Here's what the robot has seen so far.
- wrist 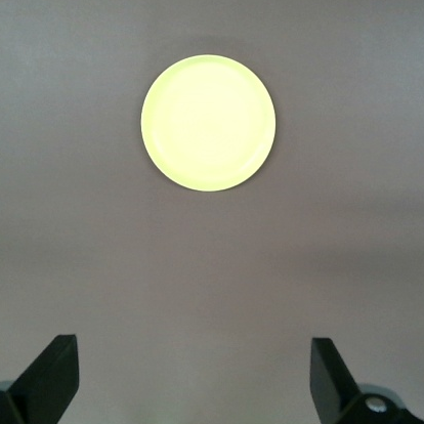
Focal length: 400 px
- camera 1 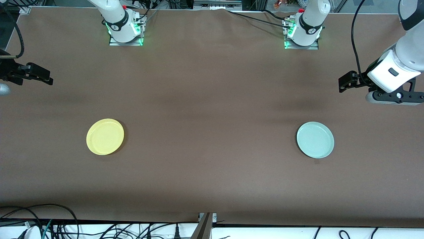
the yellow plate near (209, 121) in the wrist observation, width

18.7 cm.

